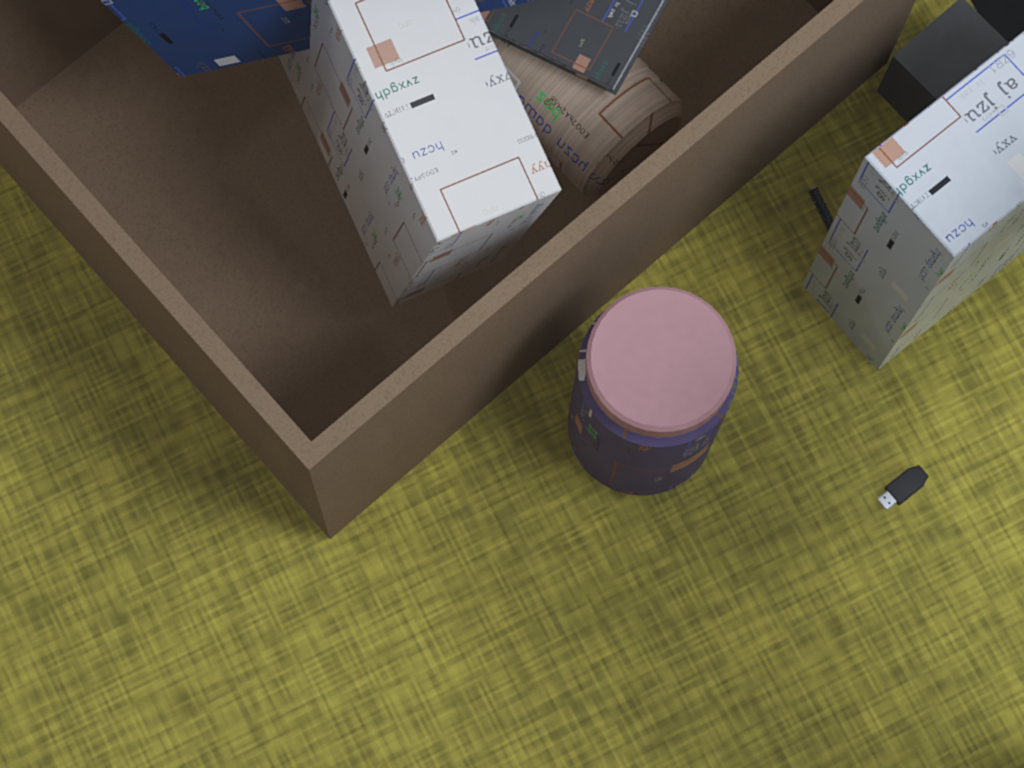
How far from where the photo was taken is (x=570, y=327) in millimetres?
1219

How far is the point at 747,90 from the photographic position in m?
1.088

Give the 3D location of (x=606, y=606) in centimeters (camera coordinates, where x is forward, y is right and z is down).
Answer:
(119.8, 4.9, 11.4)

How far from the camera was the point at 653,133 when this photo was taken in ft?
3.933

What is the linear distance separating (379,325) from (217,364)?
0.191 metres

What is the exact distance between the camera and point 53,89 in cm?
125.8

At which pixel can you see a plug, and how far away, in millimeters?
(903, 487), 1211 millimeters

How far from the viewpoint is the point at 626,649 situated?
1.193 metres

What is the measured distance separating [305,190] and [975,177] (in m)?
0.377

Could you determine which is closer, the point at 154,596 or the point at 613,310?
the point at 613,310

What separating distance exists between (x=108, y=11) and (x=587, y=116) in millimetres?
267

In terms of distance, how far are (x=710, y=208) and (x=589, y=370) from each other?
190 mm

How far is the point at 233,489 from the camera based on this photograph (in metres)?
1.209

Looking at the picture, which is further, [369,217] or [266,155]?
[266,155]

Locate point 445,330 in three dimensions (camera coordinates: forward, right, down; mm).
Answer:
(1056, -30, -24)

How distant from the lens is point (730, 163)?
3.873ft

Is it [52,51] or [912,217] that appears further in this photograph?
[52,51]

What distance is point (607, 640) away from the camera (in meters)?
1.194
